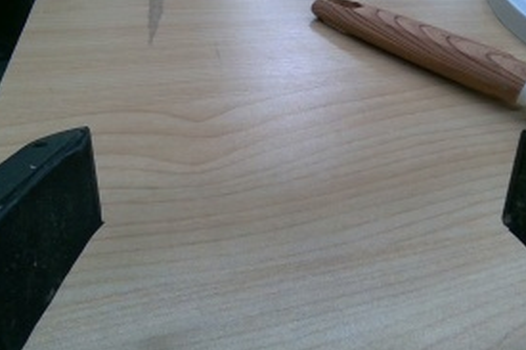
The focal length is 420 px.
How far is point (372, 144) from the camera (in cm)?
17.1
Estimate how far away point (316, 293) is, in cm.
12.5
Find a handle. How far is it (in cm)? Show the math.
Location: (479, 65)
Opposite edges: (419, 63), (433, 28)
Apparent size = √((433 − 419)² + (63 − 28)²) = 38 px
Physical size ≈ 1.8 cm
Distance from the camera = focal length × physical size / apparent size = 420 × 1.8 / 38 = 19.9 cm
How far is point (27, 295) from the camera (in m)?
0.067
